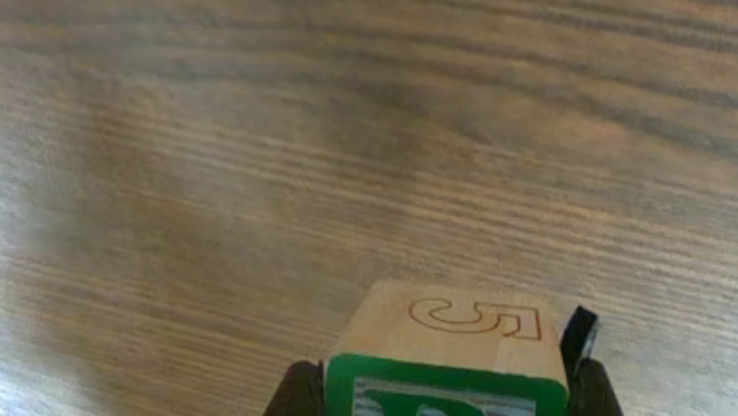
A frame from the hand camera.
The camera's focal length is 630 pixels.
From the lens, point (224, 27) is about 0.146 m away.
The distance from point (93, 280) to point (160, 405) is 0.039 m.
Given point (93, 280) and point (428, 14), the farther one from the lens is point (93, 280).
